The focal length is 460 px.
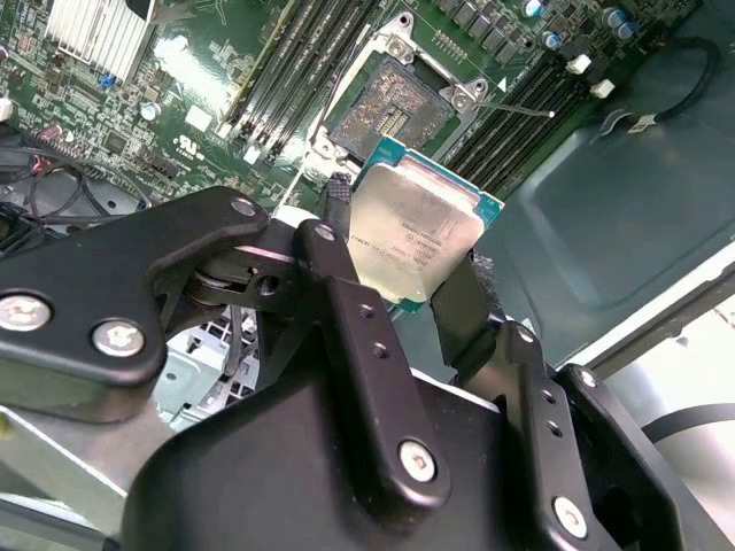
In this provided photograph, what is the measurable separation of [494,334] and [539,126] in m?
0.19

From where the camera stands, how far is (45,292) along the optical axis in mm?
61

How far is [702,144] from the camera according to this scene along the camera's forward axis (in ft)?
0.63

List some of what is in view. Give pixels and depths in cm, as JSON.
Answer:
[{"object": "cpu", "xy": [416, 224], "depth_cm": 14.4}]

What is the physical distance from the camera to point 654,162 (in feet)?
0.69

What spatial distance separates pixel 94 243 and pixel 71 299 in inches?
0.57

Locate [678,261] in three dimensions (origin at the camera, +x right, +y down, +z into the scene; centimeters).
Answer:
(11.9, -0.5, 17.2)

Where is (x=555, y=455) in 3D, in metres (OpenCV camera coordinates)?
(0.033, 0.032, 0.079)

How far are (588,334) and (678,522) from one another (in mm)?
110

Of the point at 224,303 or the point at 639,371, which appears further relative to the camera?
the point at 639,371

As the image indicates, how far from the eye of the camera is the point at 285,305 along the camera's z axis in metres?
0.11

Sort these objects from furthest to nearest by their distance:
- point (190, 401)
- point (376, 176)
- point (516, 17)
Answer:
1. point (190, 401)
2. point (516, 17)
3. point (376, 176)

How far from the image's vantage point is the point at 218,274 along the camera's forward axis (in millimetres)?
101

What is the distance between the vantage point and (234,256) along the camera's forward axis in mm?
100

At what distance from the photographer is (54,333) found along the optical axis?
57 mm

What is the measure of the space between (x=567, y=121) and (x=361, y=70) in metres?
0.12

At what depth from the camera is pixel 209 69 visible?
0.26m

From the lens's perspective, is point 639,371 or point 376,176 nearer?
point 376,176
